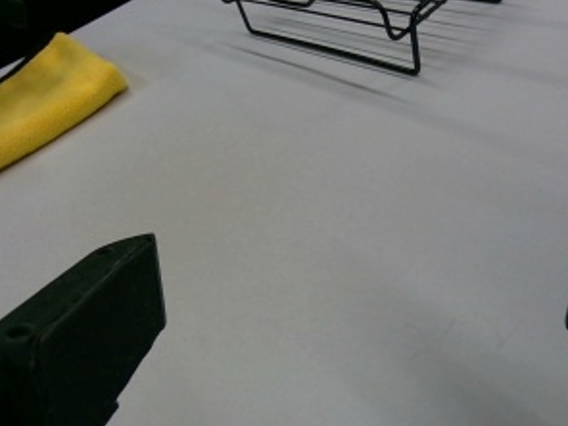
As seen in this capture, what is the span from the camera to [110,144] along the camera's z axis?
340mm

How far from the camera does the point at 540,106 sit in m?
0.22

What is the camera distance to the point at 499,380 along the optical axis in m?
0.14

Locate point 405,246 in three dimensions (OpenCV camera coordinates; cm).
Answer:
(5.6, 1.5, 18.6)

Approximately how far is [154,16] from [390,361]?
0.52 metres

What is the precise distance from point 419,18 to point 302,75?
0.319ft

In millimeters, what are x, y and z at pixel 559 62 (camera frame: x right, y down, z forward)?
(166, -91, 236)

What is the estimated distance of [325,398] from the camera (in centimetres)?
15.3

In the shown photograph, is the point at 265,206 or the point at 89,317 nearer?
the point at 89,317

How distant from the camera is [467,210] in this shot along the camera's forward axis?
187mm

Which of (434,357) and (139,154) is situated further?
(139,154)

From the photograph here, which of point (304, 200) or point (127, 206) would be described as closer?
point (304, 200)

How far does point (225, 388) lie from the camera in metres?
0.17

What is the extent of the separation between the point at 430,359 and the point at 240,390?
7.5 centimetres

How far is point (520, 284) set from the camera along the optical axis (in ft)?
0.51

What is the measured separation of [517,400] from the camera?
130mm

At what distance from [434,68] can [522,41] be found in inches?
2.36
